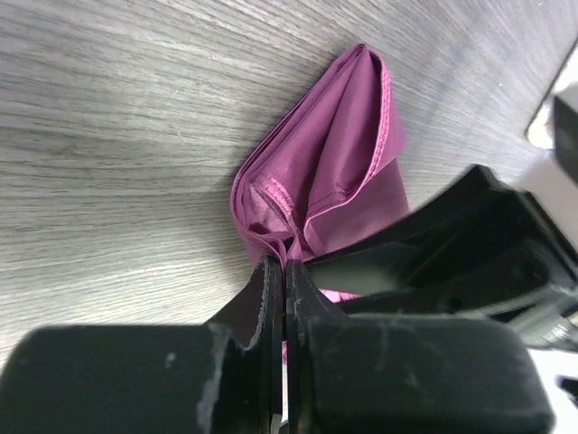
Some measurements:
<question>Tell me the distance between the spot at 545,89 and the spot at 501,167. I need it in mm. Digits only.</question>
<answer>103</answer>
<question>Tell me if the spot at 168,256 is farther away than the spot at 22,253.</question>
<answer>yes</answer>
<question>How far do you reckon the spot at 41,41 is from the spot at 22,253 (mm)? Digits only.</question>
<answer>62</answer>
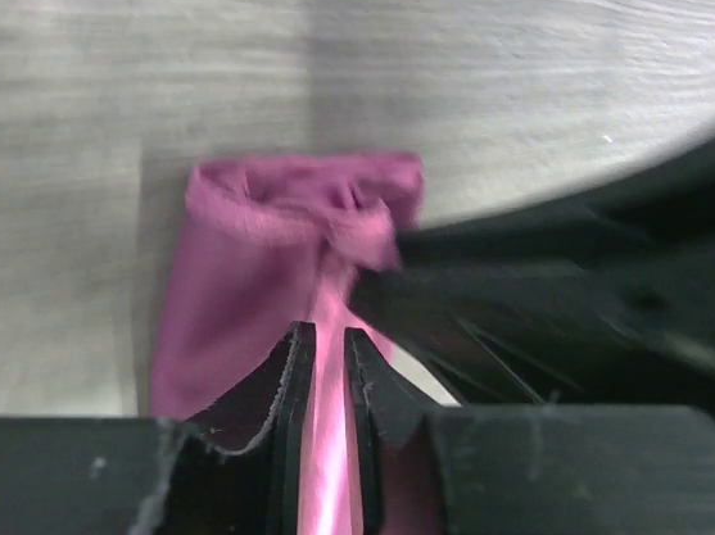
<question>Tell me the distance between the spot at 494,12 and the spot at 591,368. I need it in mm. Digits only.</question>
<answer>133</answer>
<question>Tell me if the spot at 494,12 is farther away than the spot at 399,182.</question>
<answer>yes</answer>
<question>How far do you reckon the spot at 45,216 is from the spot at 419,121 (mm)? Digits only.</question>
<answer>117</answer>
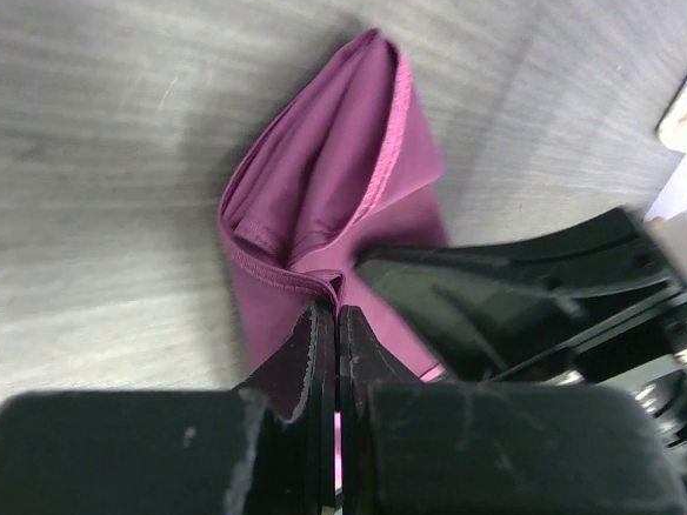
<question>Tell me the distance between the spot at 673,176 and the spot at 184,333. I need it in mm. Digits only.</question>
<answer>738</answer>
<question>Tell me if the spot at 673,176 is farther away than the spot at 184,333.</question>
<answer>yes</answer>
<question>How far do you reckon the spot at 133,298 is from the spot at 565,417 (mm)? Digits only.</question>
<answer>141</answer>
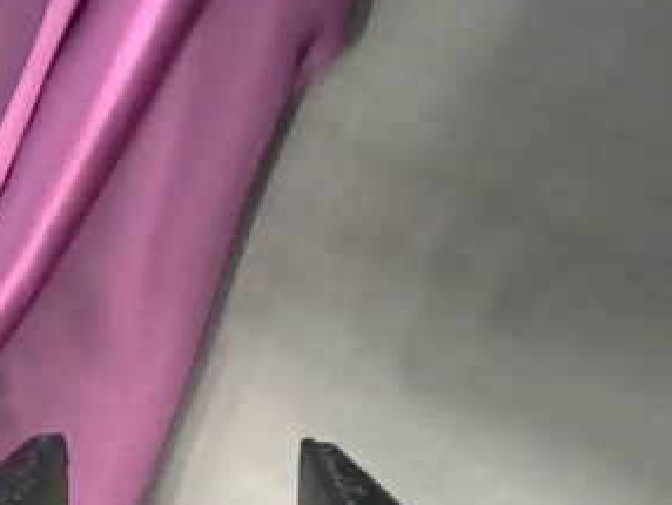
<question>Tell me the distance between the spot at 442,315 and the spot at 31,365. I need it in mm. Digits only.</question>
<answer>98</answer>
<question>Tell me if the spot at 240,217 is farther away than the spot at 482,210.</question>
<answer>yes</answer>
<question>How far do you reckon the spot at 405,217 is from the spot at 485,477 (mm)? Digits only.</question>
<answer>47</answer>
